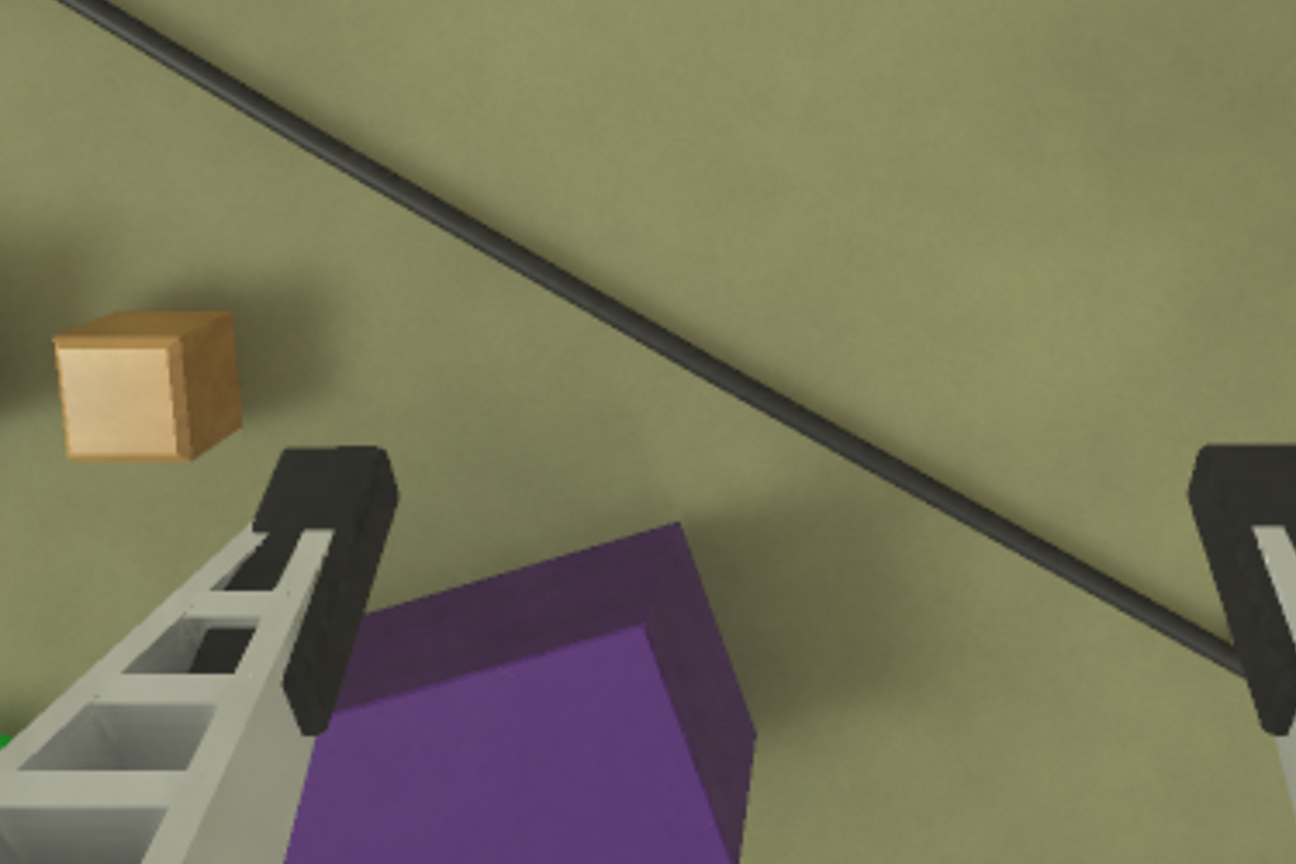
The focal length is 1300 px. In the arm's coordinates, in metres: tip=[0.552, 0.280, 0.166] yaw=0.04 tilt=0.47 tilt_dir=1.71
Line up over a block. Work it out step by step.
Block: at (516, 762)
Going straight down, the gripper lands at: (818, 271)
Error right in the image ~ -0.040 m
Error up in the image ~ -0.061 m
Image right, in the arm's axes = (cos(yaw), sin(yaw)) = (cos(0.04), sin(0.04)) = (0.999, 0.040)
Image up, in the arm's axes = (-sin(yaw), cos(yaw)) = (-0.040, 0.999)
Move = error right * image right + error up * image up = -0.040 * (0.999, 0.040) + (-0.061) * (-0.040, 0.999) = (-0.038, -0.063) m
Goal = tip + move = (0.552, 0.280) + (-0.038, -0.063) = (0.514, 0.217) m
Distance to move = sqrt((-0.038)**2 + (-0.063)**2) = 0.074 m
Lined up already (within 0.02 m)? 0.074 >= 0.02, so no
